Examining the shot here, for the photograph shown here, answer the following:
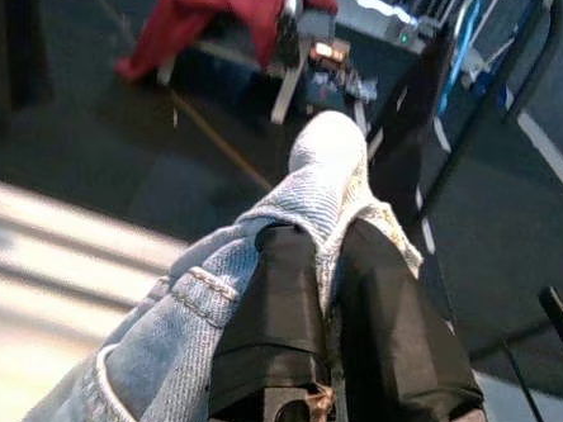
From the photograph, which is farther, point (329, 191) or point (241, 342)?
point (329, 191)

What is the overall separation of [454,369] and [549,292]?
102.4 cm

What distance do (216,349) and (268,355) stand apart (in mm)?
10

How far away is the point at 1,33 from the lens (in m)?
0.702

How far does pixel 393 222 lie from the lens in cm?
13.1

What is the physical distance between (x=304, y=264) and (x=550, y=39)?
72.0cm

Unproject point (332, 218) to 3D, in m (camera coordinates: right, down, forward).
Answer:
(0.010, 0.001, 0.102)

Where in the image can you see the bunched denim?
(161, 389)

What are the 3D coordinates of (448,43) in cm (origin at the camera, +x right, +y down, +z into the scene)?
(19.7, -19.9, 60.3)

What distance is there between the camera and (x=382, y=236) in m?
0.097

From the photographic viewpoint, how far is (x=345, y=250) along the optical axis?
95mm

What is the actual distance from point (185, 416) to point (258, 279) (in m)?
0.034

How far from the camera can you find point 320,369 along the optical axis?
0.067 metres

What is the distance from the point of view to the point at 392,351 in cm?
7.0

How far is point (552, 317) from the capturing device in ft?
3.109

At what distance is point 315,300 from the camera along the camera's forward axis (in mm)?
76
